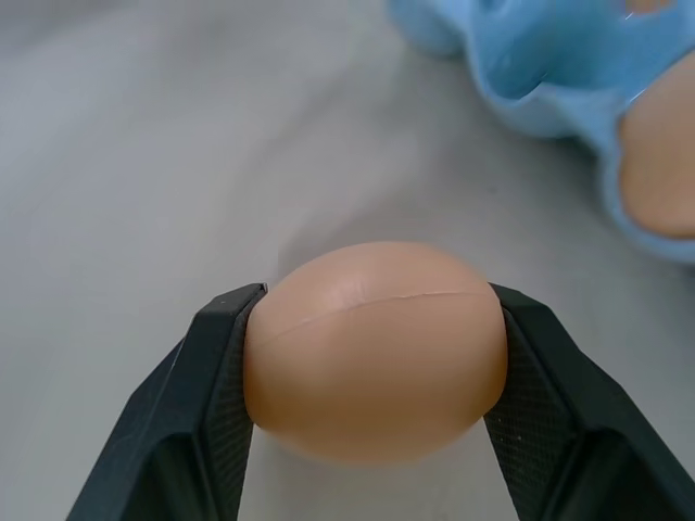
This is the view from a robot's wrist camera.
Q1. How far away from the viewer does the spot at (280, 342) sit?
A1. The depth is 2.8 inches.

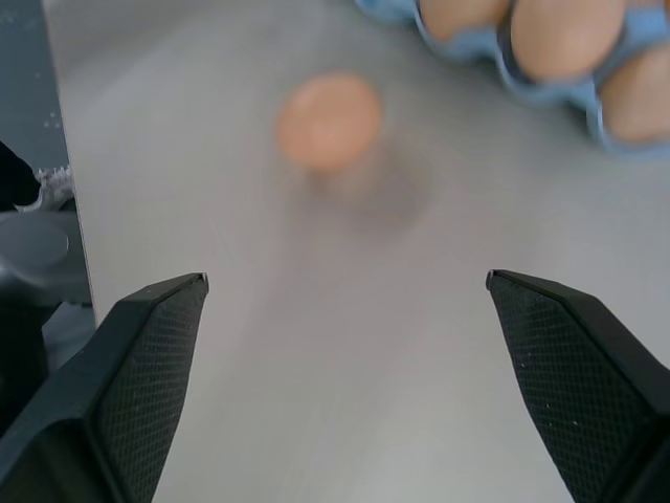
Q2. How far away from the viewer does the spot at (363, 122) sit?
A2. The depth is 7.8 inches.

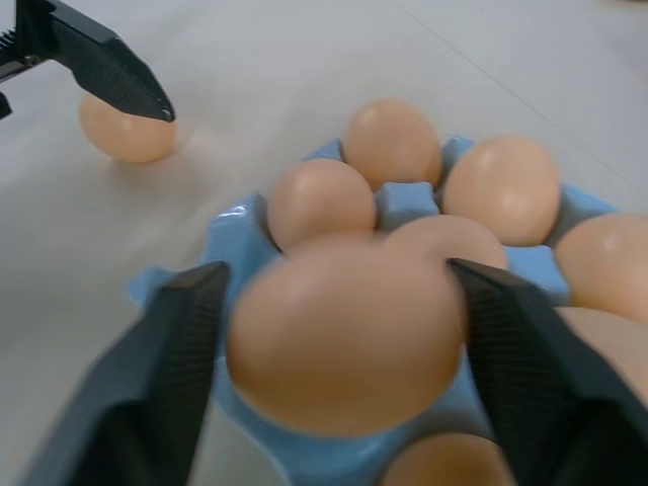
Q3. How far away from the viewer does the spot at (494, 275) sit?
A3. The depth is 3.3 inches.

